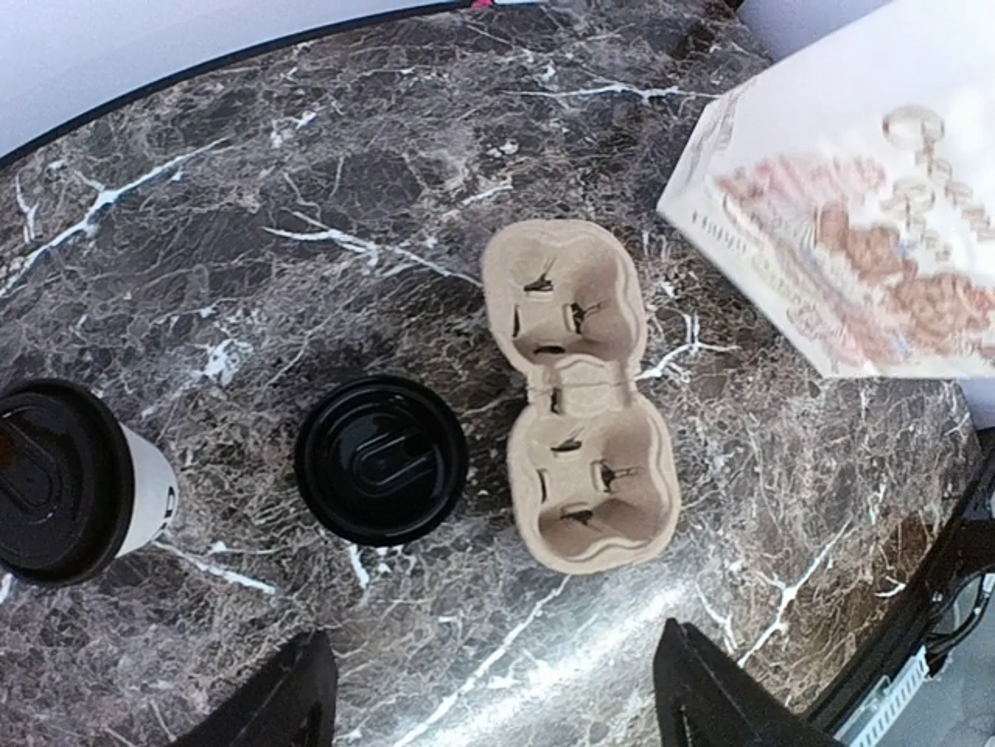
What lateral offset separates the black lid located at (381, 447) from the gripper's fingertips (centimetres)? About 5.8 cm to the left, I think.
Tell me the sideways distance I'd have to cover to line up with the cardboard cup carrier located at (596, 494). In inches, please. That's 2.7 in to the right.
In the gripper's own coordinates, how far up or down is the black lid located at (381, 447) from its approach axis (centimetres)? Move the gripper 6.2 cm down.
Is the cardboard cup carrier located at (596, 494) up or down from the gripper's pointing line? You'd move down.
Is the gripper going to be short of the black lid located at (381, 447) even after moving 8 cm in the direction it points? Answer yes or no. Yes
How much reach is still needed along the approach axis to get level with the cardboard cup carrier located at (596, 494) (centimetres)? I'd say 21.5 cm.
